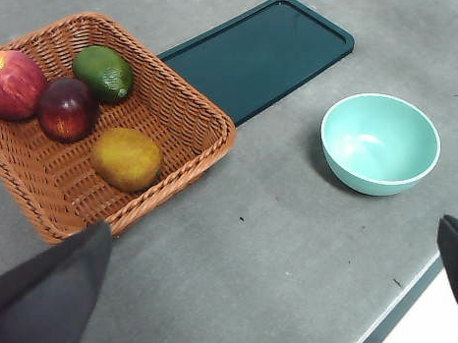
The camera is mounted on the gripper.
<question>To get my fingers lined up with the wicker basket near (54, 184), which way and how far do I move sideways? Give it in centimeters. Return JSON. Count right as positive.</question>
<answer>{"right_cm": -22.7}</answer>
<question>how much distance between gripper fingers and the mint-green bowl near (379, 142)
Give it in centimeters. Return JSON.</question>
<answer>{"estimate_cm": 40.3}</answer>
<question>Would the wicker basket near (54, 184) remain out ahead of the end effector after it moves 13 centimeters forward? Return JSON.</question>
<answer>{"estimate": true}</answer>
